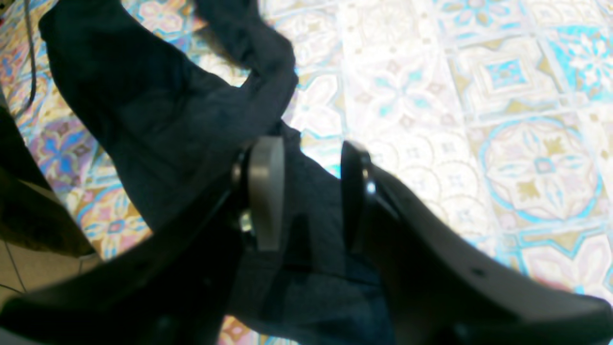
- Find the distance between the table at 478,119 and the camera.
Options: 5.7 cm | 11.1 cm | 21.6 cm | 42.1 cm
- 21.6 cm
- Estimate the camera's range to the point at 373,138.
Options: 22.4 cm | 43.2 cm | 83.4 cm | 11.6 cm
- 22.4 cm
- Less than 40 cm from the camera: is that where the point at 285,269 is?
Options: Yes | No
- Yes
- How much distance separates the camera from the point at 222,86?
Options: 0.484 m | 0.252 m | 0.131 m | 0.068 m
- 0.252 m
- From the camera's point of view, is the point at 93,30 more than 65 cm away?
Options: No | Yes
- No
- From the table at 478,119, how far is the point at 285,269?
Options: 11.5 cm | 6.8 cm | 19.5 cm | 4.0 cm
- 19.5 cm
